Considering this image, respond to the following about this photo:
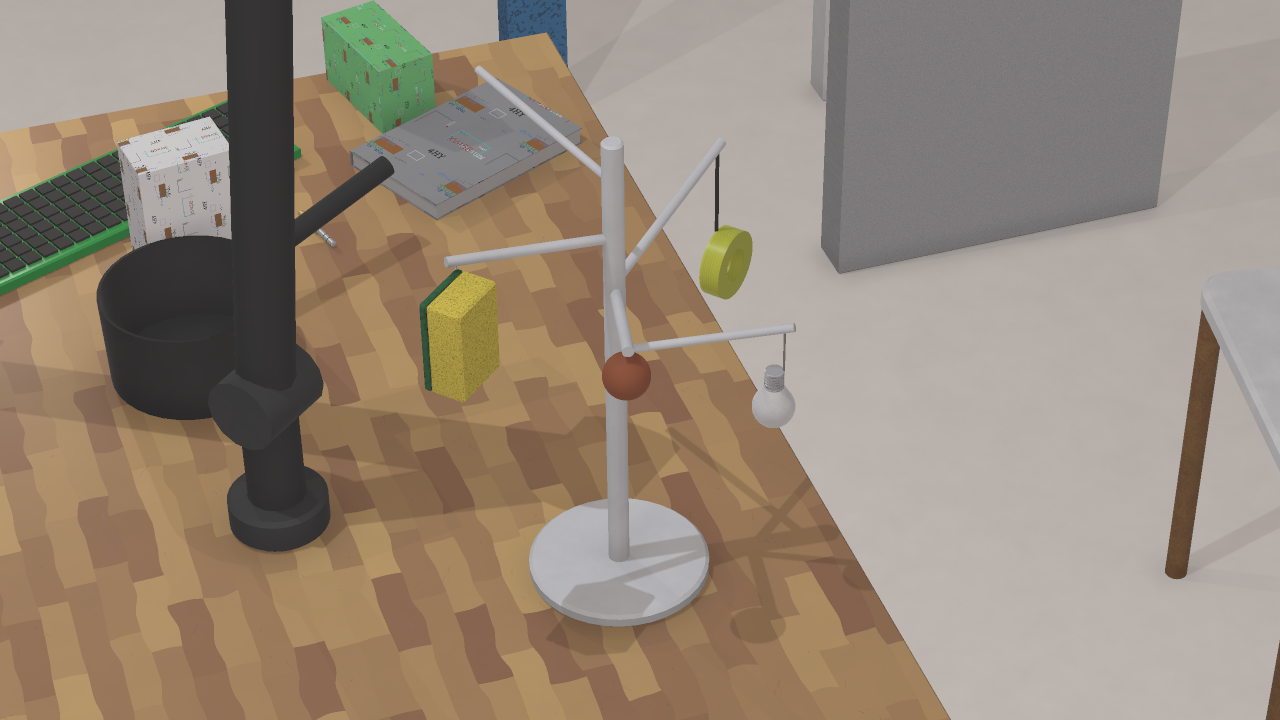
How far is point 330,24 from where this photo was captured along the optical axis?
3.14 meters

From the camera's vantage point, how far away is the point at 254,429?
250.5 cm

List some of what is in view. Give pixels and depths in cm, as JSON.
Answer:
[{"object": "box", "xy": [378, 65], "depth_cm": 307.4}, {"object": "book", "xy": [465, 149], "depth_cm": 305.8}]

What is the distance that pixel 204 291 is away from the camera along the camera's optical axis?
284.6 centimetres

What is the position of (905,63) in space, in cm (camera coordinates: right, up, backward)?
(37.0, 41.3, -402.7)

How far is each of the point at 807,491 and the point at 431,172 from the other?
24.25 inches

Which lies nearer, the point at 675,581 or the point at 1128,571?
the point at 675,581

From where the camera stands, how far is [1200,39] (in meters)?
4.72

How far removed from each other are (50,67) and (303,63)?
1.342ft

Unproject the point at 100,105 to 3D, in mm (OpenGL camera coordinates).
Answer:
(-857, 404, -4592)

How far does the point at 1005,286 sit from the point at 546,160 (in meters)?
1.29

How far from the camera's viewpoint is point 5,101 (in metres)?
4.60

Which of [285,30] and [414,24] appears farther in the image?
[414,24]

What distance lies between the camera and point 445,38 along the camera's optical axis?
4741 millimetres

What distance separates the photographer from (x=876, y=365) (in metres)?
4.05

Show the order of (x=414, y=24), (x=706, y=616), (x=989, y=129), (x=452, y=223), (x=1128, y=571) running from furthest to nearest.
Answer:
(x=414, y=24), (x=989, y=129), (x=1128, y=571), (x=452, y=223), (x=706, y=616)

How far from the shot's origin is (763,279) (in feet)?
13.82

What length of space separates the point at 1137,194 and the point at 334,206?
1819 millimetres
